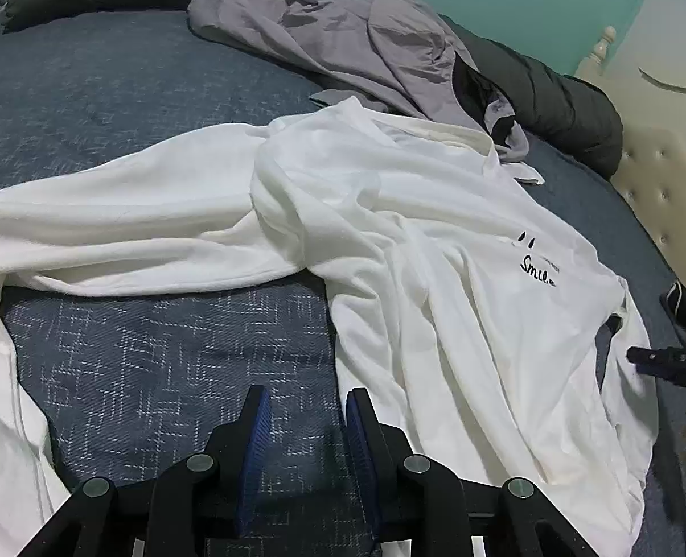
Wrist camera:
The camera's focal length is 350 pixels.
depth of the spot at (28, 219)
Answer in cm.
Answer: roughly 11.5 cm
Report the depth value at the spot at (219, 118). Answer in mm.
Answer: roughly 279 mm
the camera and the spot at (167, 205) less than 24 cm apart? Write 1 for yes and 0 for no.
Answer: 1
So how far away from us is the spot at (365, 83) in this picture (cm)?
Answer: roughly 43.1 cm
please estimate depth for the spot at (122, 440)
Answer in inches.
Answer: roughly 4.5 in
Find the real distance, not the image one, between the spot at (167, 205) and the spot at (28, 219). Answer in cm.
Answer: roughly 7.6 cm
